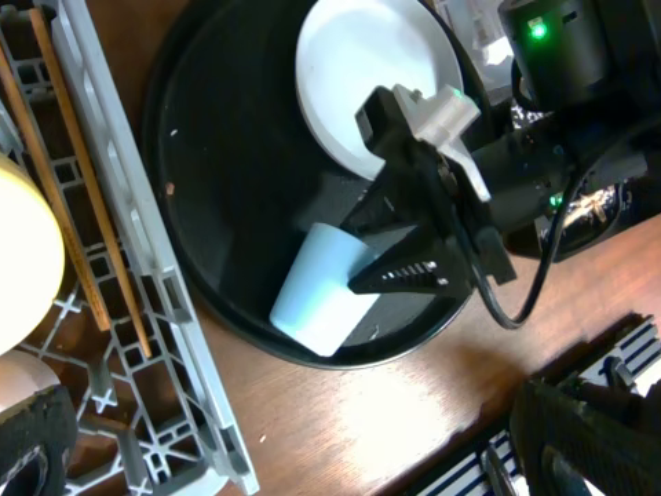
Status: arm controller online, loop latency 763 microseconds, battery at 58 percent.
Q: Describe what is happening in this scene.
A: A black robot arm reaches over a round dark tray holding a pale blue cup on its side and a white dish. To the left is a grey rack with two thin wooden sticks and some rounded items, all on a brown wooden surface.
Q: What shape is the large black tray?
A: Round
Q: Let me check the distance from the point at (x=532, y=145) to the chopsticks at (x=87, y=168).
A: 28.4 cm
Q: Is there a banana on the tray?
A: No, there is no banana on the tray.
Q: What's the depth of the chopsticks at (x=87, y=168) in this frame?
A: 28.6 cm
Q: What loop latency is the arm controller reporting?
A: The loop latency is 763 microseconds.
